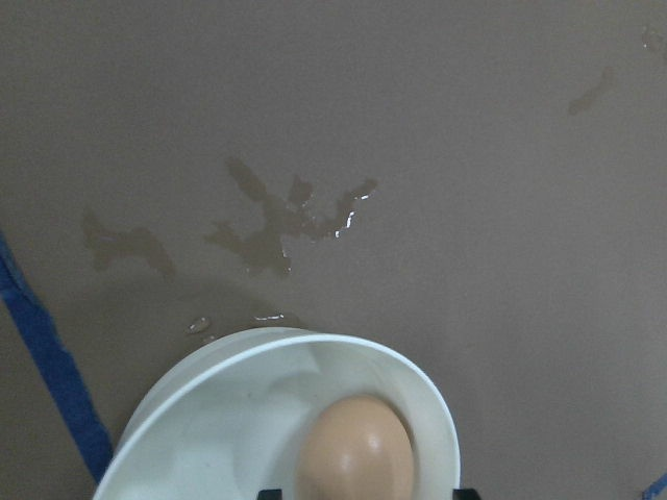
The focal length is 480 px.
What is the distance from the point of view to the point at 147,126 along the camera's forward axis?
155 mm

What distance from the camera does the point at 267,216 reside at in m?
0.176

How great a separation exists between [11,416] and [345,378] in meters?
0.111

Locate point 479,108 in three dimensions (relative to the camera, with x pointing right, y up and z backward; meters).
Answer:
(0.063, 0.062, -0.209)

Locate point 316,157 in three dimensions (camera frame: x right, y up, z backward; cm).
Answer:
(-0.6, 3.5, -18.1)

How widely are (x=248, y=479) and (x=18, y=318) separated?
99 millimetres

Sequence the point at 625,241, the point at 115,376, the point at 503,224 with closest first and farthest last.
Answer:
the point at 115,376 < the point at 503,224 < the point at 625,241

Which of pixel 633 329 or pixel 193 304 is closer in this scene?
pixel 193 304

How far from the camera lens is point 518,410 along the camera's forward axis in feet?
0.823

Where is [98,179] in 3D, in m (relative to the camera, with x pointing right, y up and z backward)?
(-0.073, 0.023, -0.151)

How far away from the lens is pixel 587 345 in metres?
0.266

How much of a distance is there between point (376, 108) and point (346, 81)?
0.016 metres

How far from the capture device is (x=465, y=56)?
202mm

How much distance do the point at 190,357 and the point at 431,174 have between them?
0.121 meters

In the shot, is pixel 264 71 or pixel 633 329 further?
pixel 633 329

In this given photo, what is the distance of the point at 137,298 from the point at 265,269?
0.147 feet

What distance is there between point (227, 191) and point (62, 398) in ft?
0.284

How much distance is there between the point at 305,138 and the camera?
0.583ft

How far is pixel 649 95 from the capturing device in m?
0.256

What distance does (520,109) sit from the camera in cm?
21.9

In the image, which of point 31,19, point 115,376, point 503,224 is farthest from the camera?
point 503,224

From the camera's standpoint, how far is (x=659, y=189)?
0.890 ft
